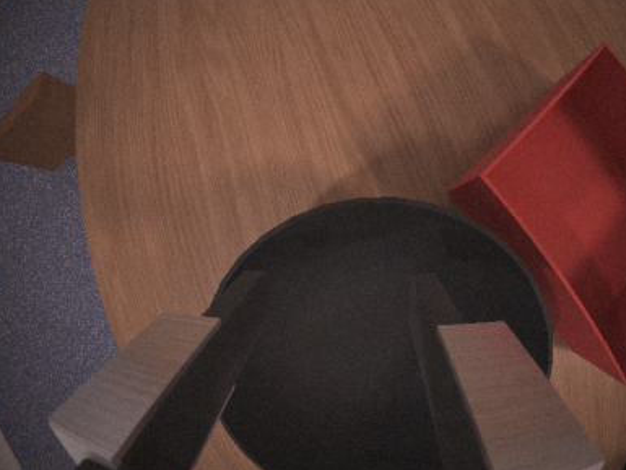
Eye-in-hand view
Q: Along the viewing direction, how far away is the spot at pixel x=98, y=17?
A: About 28.6 cm.
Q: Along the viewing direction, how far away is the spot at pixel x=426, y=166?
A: About 21.3 cm.
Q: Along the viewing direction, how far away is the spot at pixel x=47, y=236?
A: About 136.6 cm.
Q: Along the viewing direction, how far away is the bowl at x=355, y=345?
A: About 22.2 cm.
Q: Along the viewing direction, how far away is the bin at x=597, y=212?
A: About 18.1 cm.
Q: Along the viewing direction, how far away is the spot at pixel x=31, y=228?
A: About 141.1 cm.
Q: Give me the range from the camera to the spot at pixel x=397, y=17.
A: Its depth is about 21.3 cm.
